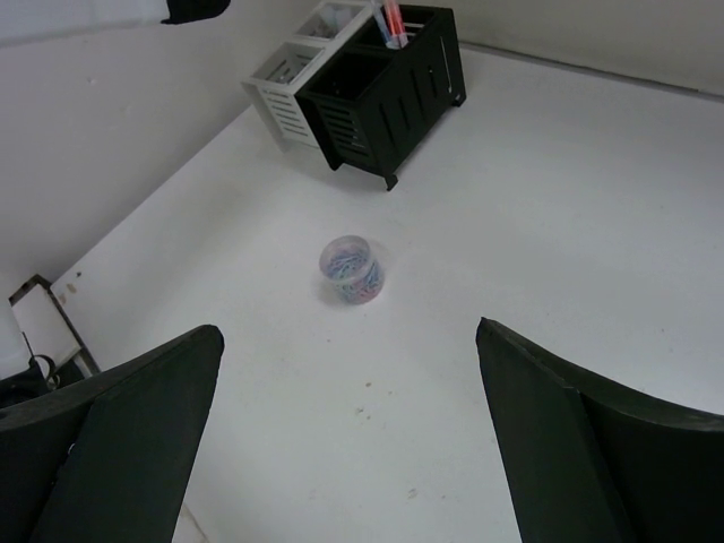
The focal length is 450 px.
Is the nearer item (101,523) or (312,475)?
(101,523)

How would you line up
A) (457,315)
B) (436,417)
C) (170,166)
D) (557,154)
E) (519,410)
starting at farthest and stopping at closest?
(170,166) > (557,154) > (457,315) > (436,417) > (519,410)

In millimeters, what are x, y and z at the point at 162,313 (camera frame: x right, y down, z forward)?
(-267, 52, 588)

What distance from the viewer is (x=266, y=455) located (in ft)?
1.44

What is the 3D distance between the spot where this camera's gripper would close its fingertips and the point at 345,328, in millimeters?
342

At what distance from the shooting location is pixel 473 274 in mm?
475

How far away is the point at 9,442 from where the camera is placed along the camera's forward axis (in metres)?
0.06

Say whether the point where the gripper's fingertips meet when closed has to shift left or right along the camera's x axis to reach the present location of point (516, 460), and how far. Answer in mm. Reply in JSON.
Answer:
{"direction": "right", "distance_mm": 44}

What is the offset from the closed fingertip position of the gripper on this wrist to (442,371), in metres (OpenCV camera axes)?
(0.081, 0.074, 0.280)

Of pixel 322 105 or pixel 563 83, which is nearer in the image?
pixel 322 105

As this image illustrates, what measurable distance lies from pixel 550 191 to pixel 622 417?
1.563 feet

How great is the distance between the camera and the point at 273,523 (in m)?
0.40

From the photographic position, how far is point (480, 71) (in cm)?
64.8

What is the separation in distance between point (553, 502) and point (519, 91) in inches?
24.10

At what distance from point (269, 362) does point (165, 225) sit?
1.073 feet

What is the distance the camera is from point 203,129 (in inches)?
31.34

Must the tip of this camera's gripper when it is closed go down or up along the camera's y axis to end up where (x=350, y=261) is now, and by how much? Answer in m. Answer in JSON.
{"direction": "up", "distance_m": 0.032}

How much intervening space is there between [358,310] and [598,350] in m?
0.24

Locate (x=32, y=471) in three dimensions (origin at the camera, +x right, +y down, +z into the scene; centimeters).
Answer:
(-4.9, 2.9, 6.6)

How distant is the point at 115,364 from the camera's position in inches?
22.30

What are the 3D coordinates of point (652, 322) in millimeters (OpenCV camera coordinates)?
(255, 43, 392)

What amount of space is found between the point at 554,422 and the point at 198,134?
2.721ft

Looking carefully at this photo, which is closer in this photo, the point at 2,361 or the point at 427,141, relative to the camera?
the point at 2,361

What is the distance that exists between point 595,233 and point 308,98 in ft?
1.15

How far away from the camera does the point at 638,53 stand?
0.55 metres

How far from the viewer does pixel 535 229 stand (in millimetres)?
480

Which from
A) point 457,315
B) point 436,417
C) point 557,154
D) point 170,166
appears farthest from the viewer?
point 170,166
